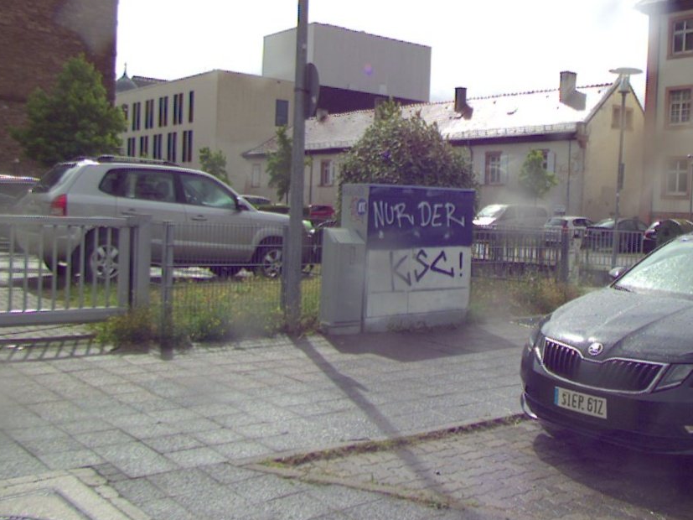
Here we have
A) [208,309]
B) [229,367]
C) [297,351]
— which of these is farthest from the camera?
[208,309]

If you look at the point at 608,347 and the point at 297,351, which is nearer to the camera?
the point at 608,347

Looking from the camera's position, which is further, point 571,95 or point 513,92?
point 513,92

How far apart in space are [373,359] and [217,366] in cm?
147

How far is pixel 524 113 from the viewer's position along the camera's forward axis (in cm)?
4900

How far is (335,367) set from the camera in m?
7.34

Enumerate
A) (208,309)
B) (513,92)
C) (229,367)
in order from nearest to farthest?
1. (229,367)
2. (208,309)
3. (513,92)

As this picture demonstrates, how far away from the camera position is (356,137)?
13647mm

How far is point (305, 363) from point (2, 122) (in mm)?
39150

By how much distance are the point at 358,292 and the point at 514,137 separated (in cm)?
4005

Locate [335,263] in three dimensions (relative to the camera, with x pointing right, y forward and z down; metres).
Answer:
(-0.11, 9.05, 0.04)

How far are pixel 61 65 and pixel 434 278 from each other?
31.4m

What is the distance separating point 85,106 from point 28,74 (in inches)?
336

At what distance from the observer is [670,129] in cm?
3947

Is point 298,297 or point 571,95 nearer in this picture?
point 298,297

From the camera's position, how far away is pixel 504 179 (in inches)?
1908

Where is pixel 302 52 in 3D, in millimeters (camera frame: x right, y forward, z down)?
(-467, 9025, -2166)

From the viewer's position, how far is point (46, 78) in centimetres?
4310

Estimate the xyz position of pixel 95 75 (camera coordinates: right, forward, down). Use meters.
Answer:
(-11.07, 37.60, -7.86)

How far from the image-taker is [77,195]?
36.6 feet

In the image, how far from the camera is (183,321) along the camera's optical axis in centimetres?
805

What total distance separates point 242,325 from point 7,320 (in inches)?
87.2

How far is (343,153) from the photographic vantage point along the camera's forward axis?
1435 cm
